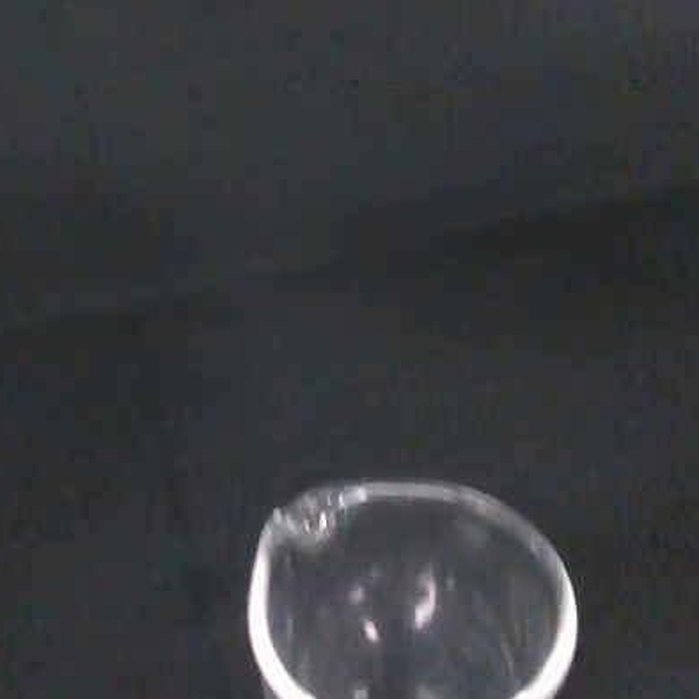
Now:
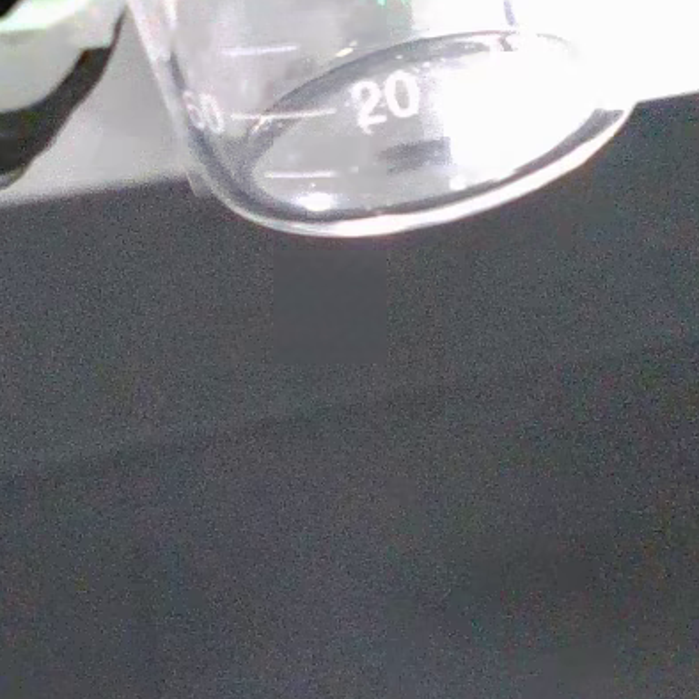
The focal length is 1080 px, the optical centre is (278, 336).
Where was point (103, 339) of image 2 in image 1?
[87, 147]
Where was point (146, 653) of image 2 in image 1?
[182, 565]
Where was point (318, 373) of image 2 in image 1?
[352, 194]
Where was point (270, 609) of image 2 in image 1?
hidden
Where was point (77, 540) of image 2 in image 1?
[82, 414]
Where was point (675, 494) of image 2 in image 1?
out of view
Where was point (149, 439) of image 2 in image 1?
[157, 280]
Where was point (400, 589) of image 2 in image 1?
[479, 482]
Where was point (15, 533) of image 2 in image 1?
[6, 404]
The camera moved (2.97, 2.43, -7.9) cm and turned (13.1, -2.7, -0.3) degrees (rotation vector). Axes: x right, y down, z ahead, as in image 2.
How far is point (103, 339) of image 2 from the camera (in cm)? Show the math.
Same point in image 1: (87, 147)
Lens distortion: small
Without the rotation = (87, 147) rotated by (-13.1, 2.7, 0.3) degrees = (142, 396)
Parallax in y = 396 - 339 = 57 px
Pixels from centre = 396 - 336 = 60 px
Depth = (focal length * move down - pixels from centre * move ahead) / parallax = (1080 * 2.43 - 60 * (-7.9)) / 57 = (2624.4 - (-474)) / 57 = 3098.4 / 57 = 54.4 cm
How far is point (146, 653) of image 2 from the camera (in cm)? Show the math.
Same point in image 1: (182, 565)
Lens distortion: small
Without the rotation = (182, 565) rotated by (-13.1, 2.7, 0.3) degrees = (226, 840)
Parallax in y = 840 - 653 = 187 px
Pixels from centre = 840 - 336 = 504 px
Depth = (focal length * move down - pixels from centre * move ahead) / parallax = (1080 * 2.43 - 504 * (-7.9)) / 187 = (2624.4 - (-3981.6)) / 187 = 6606 / 187 = 35.3 cm
